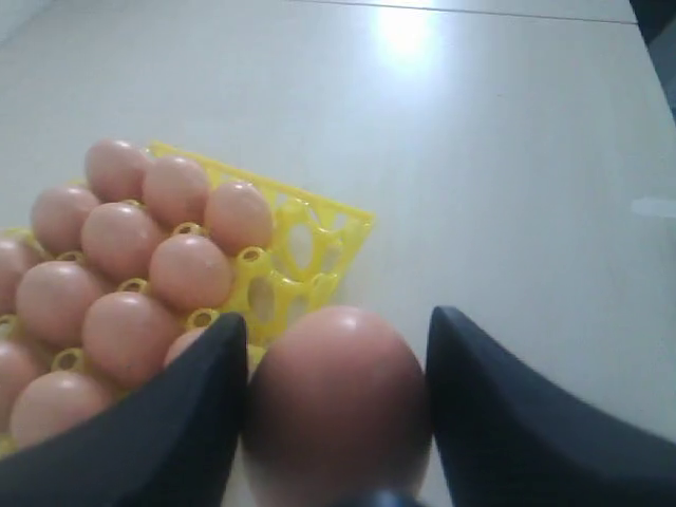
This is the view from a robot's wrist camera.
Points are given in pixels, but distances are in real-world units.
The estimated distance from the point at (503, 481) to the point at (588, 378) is 28.5 cm.
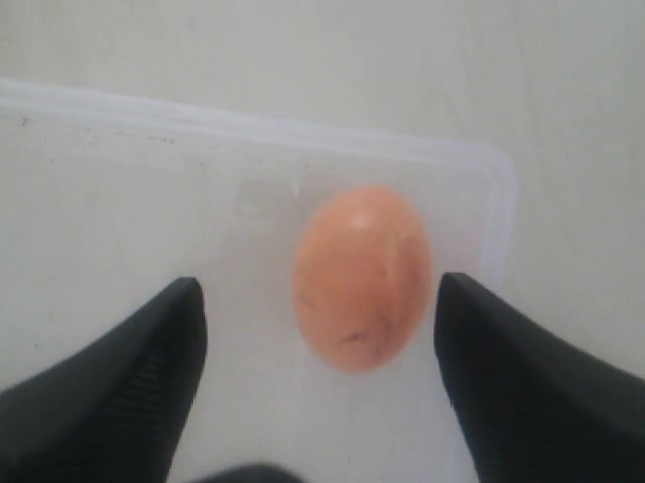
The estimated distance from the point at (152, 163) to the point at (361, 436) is 12.4 cm.
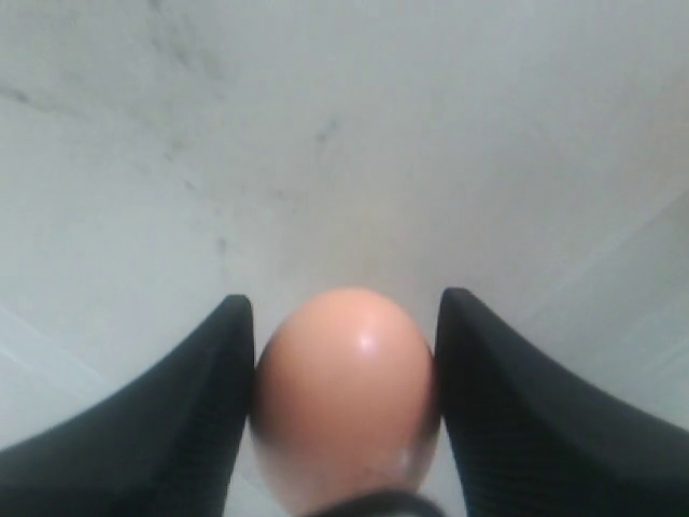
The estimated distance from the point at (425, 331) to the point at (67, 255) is 10.5 cm.
